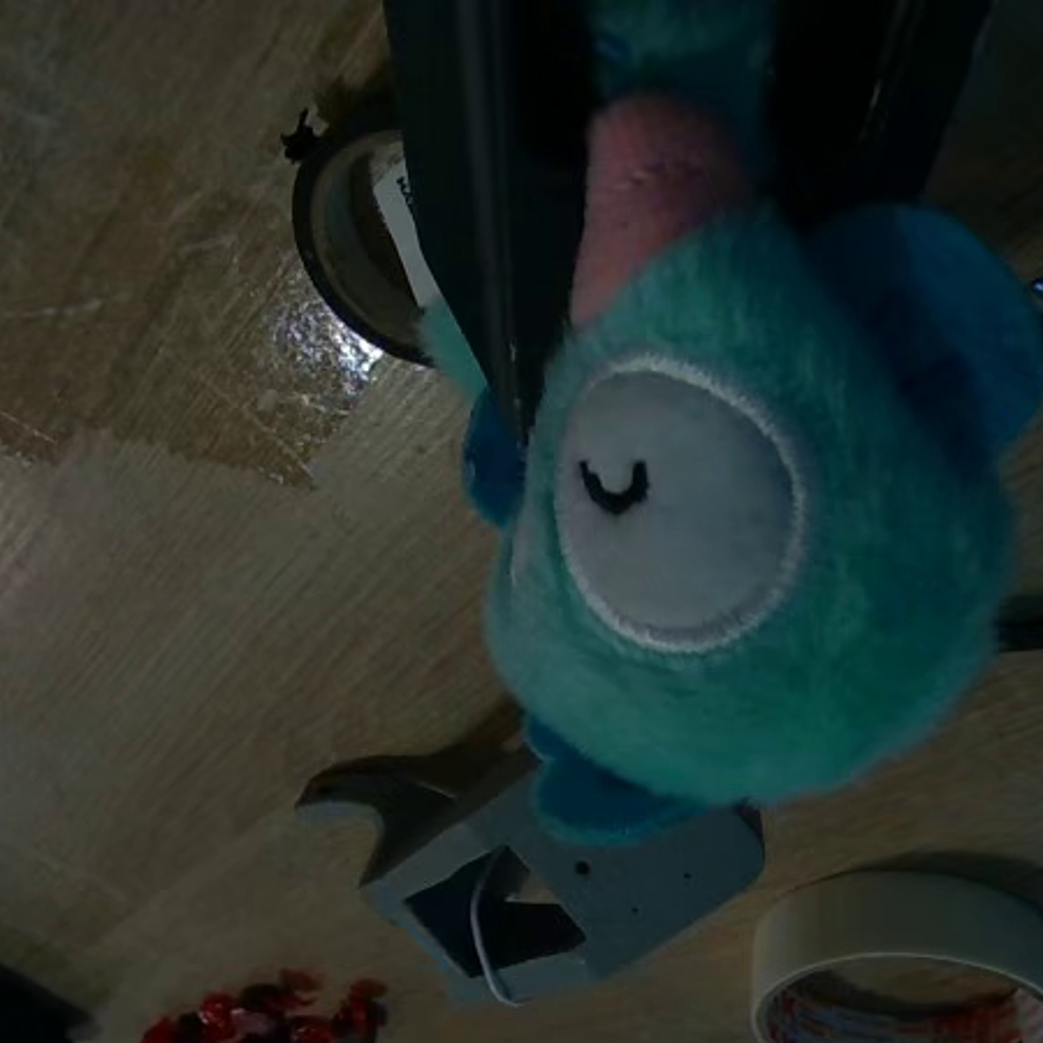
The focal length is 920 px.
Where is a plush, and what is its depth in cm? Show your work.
Location: (752, 511)
Endpoints: (542, 397), (998, 479)
Size in the image = √((998 − 542)² + (479 − 397)²) = 463 px
Physical size ≈ 3.4 cm
Depth = focal length × physical size / size in the image = 920 × 3.4 / 463 = 6.8 cm
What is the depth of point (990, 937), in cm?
24.1
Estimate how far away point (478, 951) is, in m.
0.218
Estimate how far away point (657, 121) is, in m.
0.061
